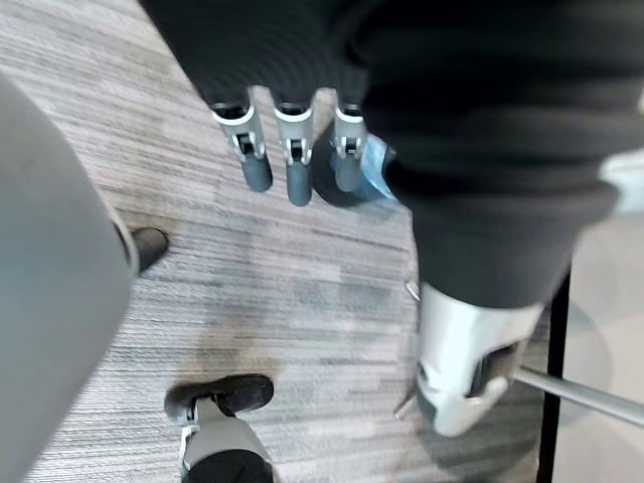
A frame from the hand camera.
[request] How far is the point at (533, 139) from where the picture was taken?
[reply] 0.046 m
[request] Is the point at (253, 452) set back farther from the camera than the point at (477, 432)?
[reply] Nope
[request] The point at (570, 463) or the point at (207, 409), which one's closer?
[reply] The point at (207, 409)
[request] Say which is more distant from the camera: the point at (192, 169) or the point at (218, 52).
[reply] The point at (192, 169)
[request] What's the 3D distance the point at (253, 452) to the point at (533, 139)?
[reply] 0.393 m
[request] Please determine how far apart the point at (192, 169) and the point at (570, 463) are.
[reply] 1.248 m
